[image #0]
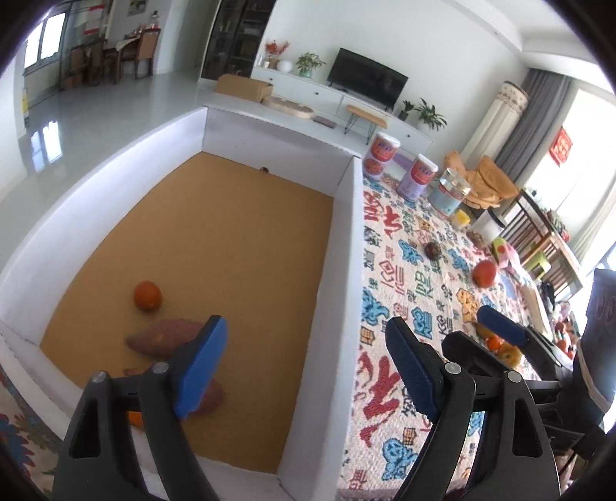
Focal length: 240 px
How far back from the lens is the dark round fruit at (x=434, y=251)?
432 millimetres

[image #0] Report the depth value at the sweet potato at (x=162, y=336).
168 millimetres

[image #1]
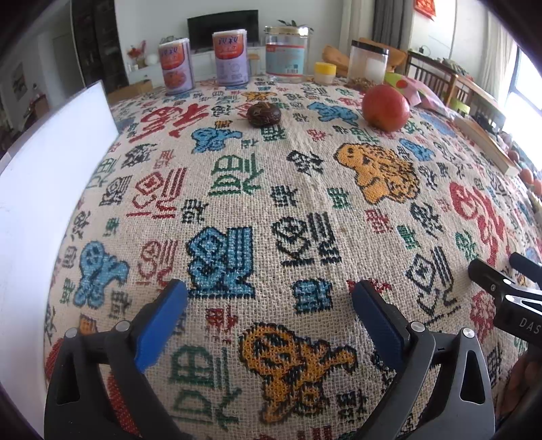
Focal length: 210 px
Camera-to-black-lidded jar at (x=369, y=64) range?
303 millimetres

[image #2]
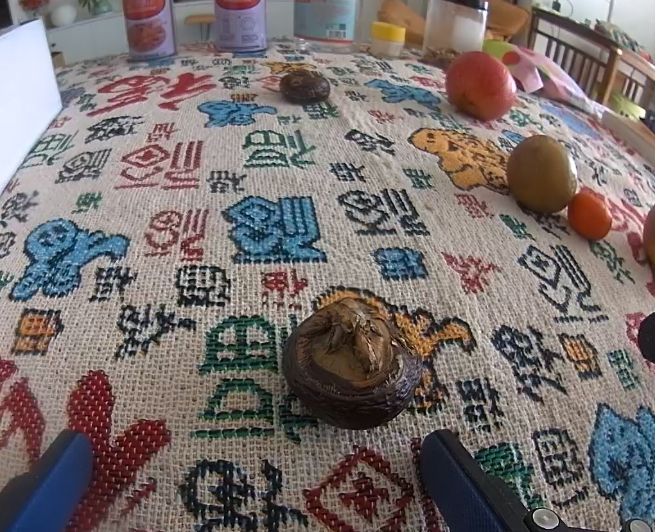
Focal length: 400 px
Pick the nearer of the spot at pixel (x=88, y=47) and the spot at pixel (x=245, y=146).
The spot at pixel (x=245, y=146)

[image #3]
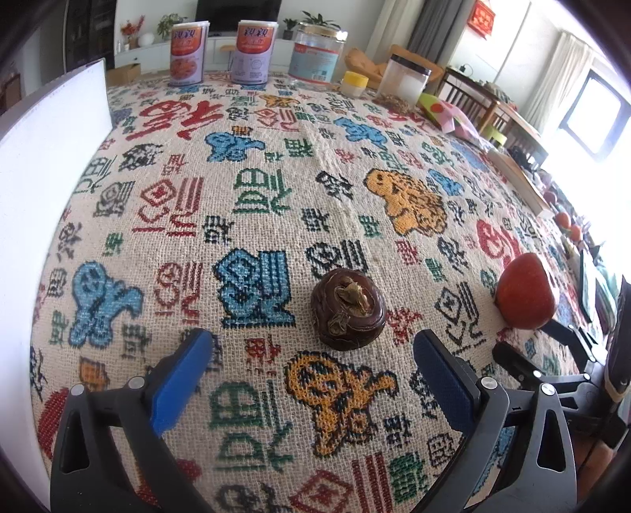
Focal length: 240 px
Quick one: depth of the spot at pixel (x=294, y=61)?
318 millimetres

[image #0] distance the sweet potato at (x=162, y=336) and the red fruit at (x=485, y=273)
587 millimetres

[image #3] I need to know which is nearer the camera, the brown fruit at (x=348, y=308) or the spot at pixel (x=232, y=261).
The brown fruit at (x=348, y=308)

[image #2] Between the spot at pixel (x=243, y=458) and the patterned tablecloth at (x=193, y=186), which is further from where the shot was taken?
The patterned tablecloth at (x=193, y=186)

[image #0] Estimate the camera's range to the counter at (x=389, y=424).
212 millimetres

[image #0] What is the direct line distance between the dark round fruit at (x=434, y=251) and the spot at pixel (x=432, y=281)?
71 millimetres

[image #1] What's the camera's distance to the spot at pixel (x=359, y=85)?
345 millimetres

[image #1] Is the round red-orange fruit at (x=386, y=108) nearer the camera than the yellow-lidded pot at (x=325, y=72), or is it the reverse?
The round red-orange fruit

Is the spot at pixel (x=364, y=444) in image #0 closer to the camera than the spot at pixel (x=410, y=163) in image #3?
Yes

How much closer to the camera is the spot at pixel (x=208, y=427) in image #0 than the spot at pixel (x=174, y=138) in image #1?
60 millimetres

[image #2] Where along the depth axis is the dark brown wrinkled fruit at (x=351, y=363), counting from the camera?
104 millimetres

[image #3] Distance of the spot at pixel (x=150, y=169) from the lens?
167 millimetres

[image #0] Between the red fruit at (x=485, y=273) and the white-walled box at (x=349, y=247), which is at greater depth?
The red fruit

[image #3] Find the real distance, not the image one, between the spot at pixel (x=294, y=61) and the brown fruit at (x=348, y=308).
424 millimetres

